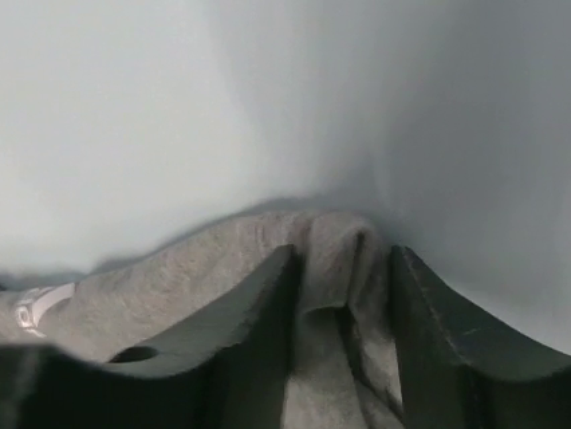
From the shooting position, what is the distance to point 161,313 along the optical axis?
0.189 m

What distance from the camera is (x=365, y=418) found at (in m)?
0.153

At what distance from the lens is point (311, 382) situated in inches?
5.90

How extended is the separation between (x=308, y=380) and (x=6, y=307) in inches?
5.95

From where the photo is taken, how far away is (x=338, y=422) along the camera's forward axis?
0.504 feet

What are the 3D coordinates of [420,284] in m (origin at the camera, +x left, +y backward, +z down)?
(-0.029, -0.107, 0.014)

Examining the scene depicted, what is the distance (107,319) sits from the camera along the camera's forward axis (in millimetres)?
202

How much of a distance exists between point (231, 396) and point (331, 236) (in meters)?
0.080

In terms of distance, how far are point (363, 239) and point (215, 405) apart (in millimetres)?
87

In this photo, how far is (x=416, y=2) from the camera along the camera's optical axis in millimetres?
131

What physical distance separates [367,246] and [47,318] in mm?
147

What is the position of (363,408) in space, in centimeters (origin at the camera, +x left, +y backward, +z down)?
(-2.4, -15.4, 5.7)

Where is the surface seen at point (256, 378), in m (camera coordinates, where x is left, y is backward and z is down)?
(0.005, -0.090, 0.028)

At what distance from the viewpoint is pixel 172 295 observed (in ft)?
0.610

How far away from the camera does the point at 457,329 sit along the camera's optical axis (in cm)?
8.0

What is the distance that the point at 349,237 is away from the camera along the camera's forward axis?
0.473ft
